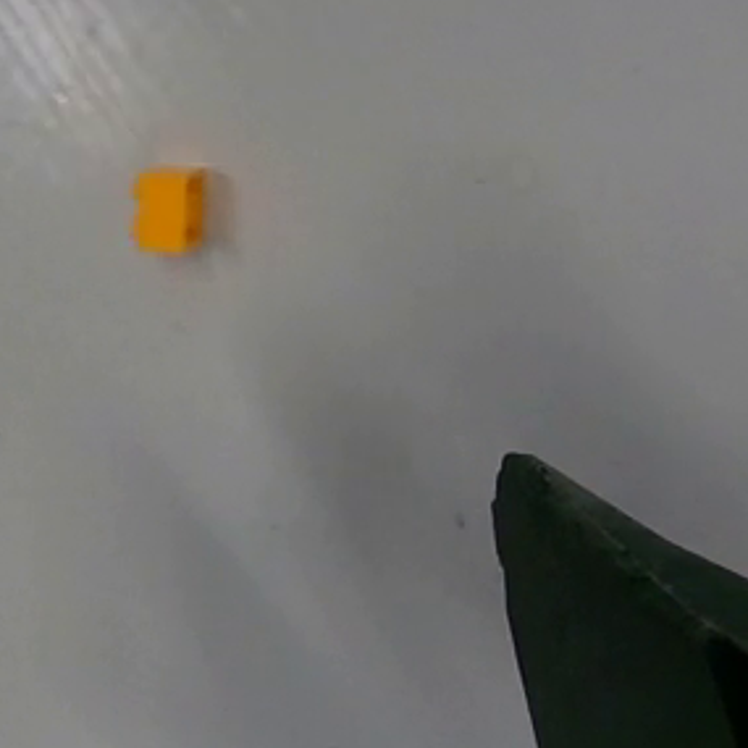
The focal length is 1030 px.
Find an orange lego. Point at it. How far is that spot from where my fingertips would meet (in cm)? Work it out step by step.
Where the fingertips would meet: at (228, 474), depth ~ 14.9 cm
Orange lego: at (171, 192), depth ~ 20.5 cm
Forward = object depth - fingertip depth = 20.5 - 14.9 = 5.6 cm
Right of the fingertips ~ -1.3 cm
Down from the fingertips ~ -4.9 cm
Total distance = sqrt(forward**2 + right**2 + down**2) = sqrt(5.6**2 + (-1.3)**2 + (-4.9)**2) = 7.6 cm
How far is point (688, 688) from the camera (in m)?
0.079
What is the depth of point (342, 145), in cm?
21.1
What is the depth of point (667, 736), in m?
0.083
